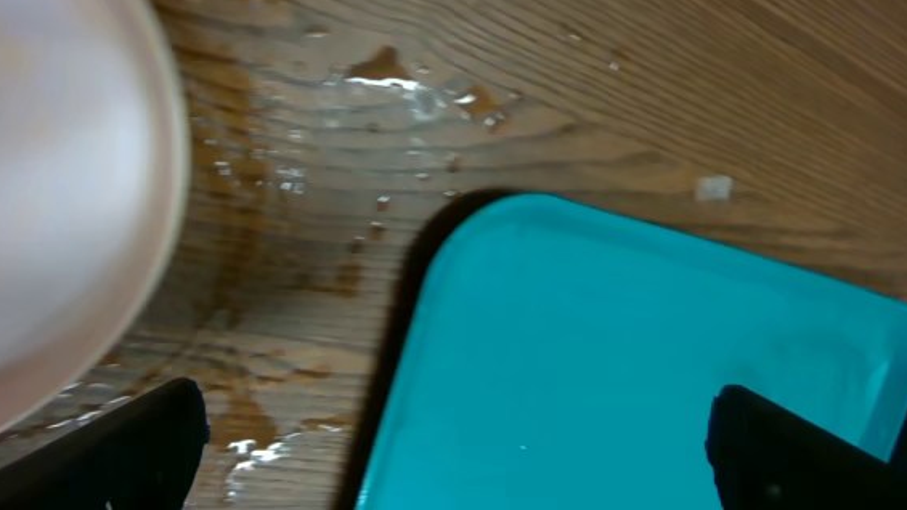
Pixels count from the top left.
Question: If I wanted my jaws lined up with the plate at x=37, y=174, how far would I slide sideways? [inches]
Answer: 5.0 inches left.

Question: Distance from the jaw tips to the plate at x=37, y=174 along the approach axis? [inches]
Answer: 3.0 inches.

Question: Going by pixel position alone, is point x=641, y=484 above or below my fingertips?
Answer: Below.

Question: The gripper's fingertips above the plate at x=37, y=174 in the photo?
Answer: No.

